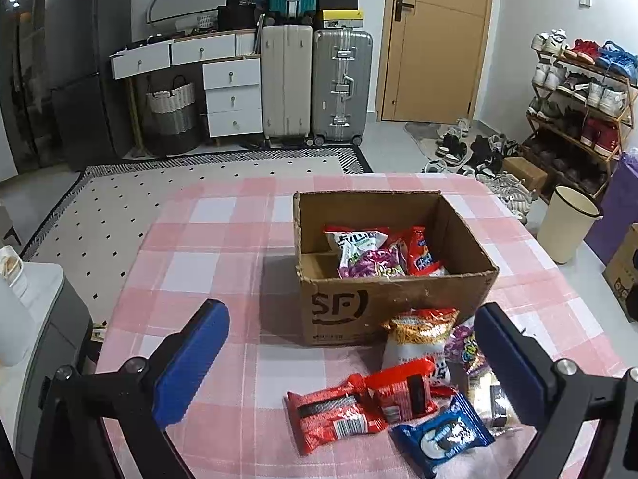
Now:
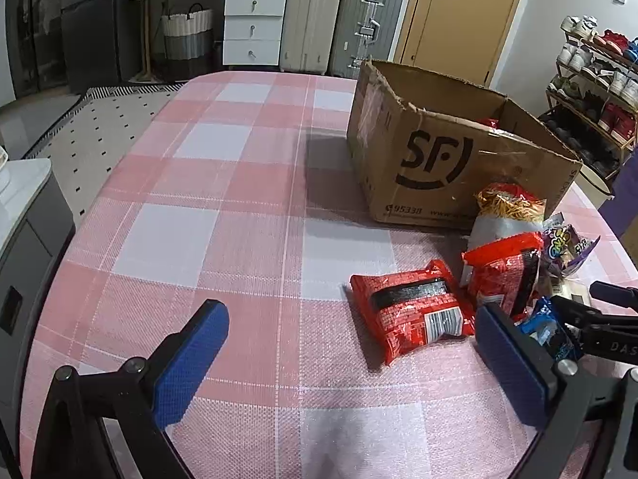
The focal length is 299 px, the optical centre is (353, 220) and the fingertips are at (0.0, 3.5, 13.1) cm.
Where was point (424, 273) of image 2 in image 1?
[336, 391]
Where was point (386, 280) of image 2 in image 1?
[306, 399]
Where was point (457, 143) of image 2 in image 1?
[353, 295]
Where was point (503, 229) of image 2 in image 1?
[404, 352]
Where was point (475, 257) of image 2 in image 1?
[371, 380]
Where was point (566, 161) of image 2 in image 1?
[475, 277]
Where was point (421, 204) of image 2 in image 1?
[341, 332]
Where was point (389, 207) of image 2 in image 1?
[315, 336]
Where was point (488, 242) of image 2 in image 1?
[388, 366]
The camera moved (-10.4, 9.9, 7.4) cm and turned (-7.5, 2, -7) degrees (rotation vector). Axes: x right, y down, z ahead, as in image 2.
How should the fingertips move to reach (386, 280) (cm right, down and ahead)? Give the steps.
Match in image 1: (306, 399)
Lens distortion: too large to triangulate
Depth by eye ≈ 21.8 cm
Right of the camera ≈ 2.5 cm
Down from the camera ≈ 4.5 cm
Offset = (right, down, depth) − fingertips = (2.5, 4.5, 21.8) − (0.0, 3.5, 13.1) = (2.5, 1.0, 8.7) cm
Between the fingers? no
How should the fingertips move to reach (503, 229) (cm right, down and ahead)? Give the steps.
Match in image 1: (404, 352)
Lens distortion: too large to triangulate
Depth by eye ≈ 23.0 cm
Right of the camera ≈ 12.7 cm
Down from the camera ≈ 0.8 cm
Offset = (right, down, depth) − fingertips = (12.7, 0.8, 23.0) − (0.0, 3.5, 13.1) = (12.7, -2.7, 9.9) cm
Between the fingers? no
